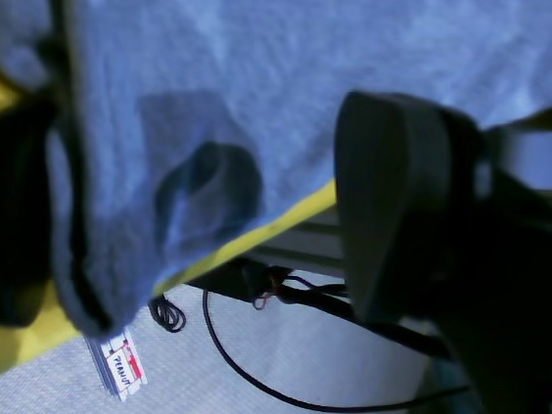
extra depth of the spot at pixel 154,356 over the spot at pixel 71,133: 89.2 cm
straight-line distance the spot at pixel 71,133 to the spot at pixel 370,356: 151.2 cm
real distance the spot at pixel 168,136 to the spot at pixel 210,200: 2.3 cm
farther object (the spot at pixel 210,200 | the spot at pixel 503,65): The spot at pixel 503,65
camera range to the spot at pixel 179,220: 13.1 cm
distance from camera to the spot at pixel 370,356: 152.7 cm
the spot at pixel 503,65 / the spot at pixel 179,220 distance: 22.2 cm
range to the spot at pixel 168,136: 12.4 cm
